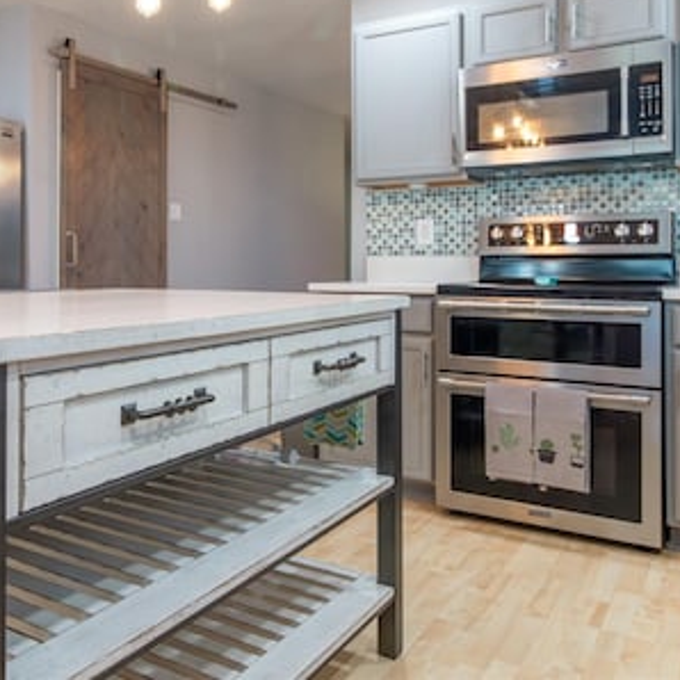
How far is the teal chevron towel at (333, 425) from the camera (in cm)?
212.5
